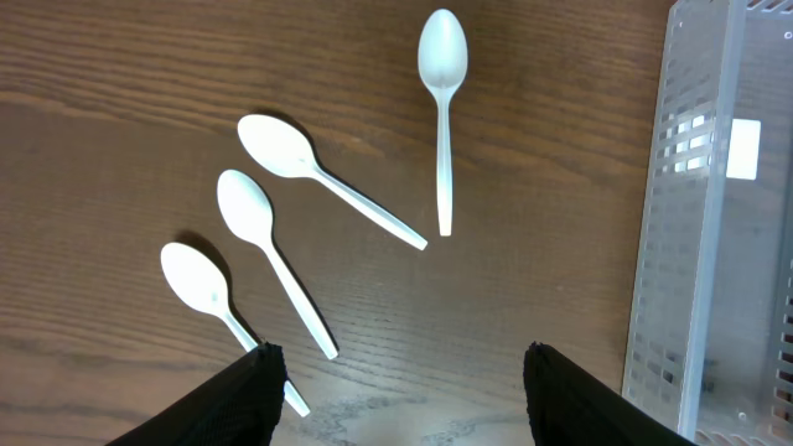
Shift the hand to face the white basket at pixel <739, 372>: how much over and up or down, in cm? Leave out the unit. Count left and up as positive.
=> [-25.8, -16.2]
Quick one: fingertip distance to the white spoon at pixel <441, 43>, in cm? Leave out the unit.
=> 26.6
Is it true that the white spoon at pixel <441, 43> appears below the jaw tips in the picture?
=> no
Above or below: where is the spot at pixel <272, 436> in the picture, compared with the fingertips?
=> below
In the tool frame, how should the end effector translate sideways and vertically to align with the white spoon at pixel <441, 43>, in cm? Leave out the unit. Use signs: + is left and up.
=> [-3.2, 6.1]
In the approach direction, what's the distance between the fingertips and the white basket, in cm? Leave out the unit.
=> 15.2
